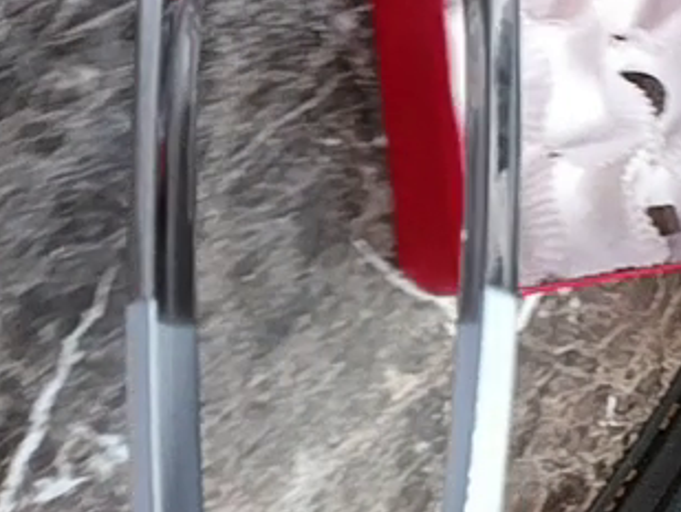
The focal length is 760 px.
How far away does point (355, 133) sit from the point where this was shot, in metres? 0.308 m.
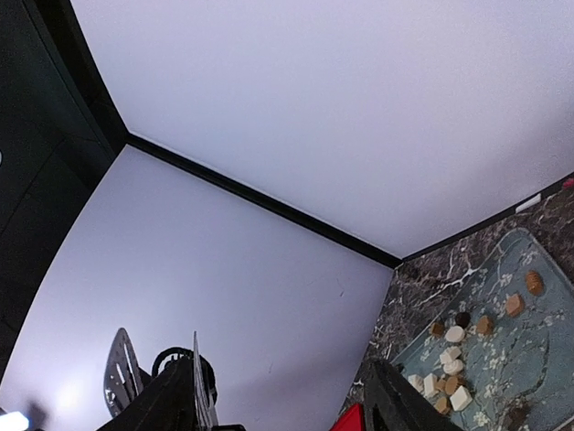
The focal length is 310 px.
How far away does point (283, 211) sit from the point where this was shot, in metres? 0.904 m.
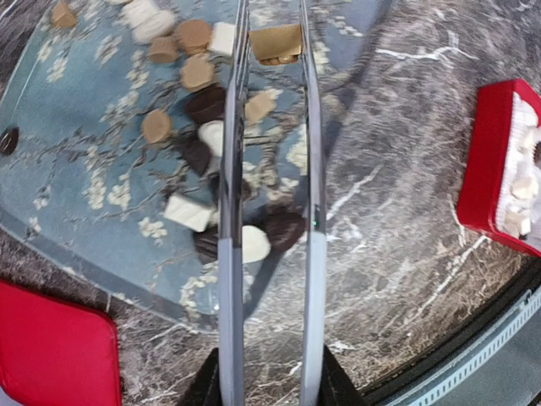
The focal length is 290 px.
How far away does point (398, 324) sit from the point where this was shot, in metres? 0.284 m.
